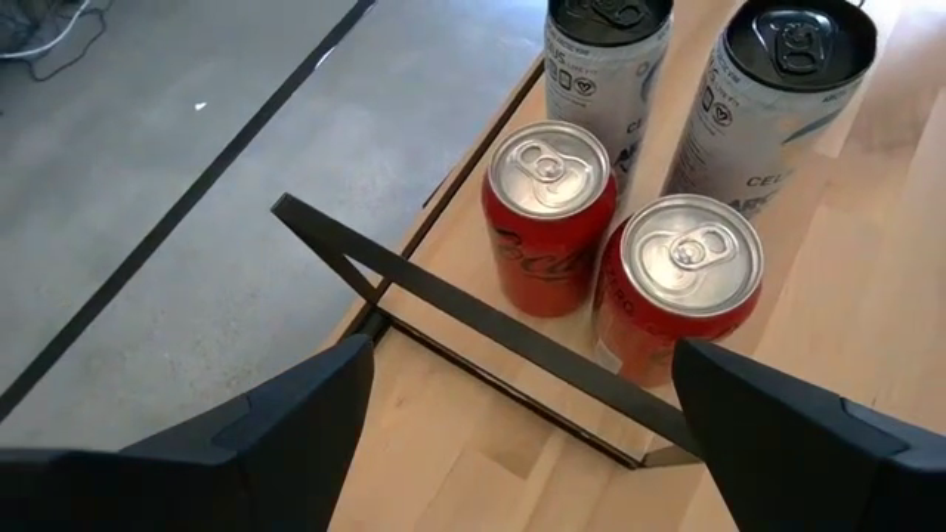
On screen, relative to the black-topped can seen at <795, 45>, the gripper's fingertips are lower.
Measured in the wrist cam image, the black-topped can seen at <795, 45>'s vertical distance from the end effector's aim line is 7.5cm up.
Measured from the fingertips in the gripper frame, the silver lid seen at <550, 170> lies 2.3cm to the right, 2.4cm up and 12.4cm forward.
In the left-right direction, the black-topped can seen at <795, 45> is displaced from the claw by 11.5cm to the right.
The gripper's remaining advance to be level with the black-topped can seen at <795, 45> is 10.9cm.
